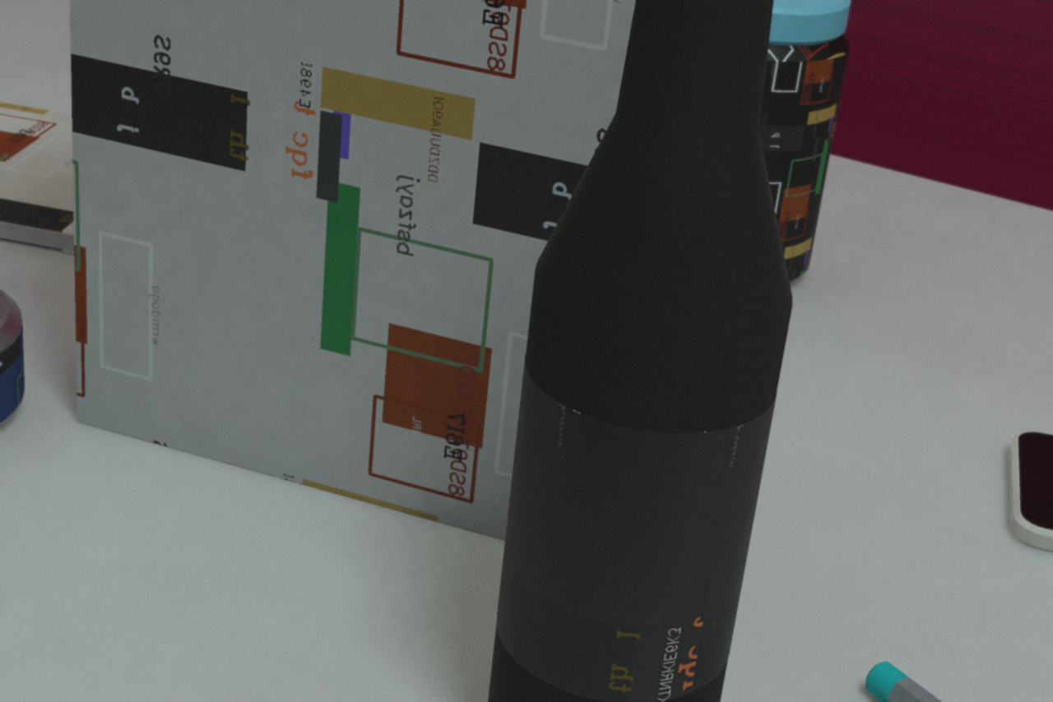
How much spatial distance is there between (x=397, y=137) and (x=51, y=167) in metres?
0.310

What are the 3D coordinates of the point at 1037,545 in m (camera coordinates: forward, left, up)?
(0.587, -0.168, -0.064)

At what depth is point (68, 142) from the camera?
0.804 metres

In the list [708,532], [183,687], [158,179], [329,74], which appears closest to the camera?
[708,532]

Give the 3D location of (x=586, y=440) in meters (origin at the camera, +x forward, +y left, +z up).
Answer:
(0.402, -0.014, -0.020)

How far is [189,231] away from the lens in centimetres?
55.4

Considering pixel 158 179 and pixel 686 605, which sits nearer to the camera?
pixel 686 605

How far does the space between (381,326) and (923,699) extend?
7.60 inches

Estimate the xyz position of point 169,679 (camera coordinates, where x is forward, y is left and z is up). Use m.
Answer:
(0.484, 0.097, -0.089)

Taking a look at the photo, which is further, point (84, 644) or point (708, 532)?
point (84, 644)

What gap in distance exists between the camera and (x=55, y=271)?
705mm

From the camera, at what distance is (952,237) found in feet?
2.728

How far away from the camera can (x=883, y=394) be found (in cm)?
68.0

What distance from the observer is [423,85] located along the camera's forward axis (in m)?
0.507

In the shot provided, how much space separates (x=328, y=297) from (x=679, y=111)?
0.643 ft

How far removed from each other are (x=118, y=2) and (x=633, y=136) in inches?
8.37

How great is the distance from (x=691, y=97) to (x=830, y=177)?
526mm

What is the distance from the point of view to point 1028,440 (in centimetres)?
64.0

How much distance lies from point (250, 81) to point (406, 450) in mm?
124

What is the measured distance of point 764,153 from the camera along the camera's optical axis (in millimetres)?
716

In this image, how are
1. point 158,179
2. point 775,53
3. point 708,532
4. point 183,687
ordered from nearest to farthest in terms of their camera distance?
point 708,532 → point 183,687 → point 158,179 → point 775,53

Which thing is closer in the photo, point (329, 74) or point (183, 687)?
point (183, 687)

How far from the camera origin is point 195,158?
0.543 meters
